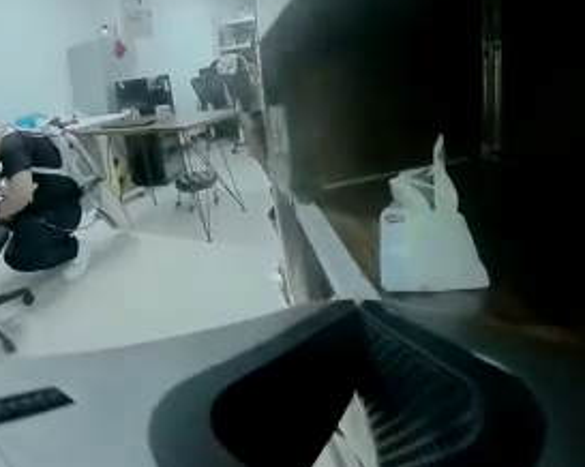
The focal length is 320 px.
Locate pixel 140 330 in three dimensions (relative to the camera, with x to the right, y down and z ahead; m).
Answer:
(-0.645, 0.429, 1.406)

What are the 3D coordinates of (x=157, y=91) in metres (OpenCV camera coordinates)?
(-1.264, -1.203, 2.698)

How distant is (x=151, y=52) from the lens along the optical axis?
3.141m

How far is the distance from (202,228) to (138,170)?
95.6cm

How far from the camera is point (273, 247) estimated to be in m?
1.825

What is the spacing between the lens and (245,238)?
1953 millimetres

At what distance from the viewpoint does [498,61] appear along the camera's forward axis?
436mm

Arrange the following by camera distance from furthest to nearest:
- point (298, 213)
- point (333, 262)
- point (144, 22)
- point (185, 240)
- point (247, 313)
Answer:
point (144, 22), point (185, 240), point (247, 313), point (298, 213), point (333, 262)

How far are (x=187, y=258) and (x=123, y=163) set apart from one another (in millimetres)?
1230

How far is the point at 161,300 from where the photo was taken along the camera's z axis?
5.139 feet

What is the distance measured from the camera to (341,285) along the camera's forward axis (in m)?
0.297

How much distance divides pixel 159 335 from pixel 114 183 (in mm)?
1634

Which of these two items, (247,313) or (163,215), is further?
(163,215)

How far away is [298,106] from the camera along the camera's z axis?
0.451 metres

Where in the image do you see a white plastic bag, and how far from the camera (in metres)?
[429, 232], 0.245 metres

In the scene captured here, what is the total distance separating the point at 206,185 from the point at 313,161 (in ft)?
6.591

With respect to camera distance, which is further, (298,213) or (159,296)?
(159,296)

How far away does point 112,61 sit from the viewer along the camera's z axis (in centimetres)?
269.5
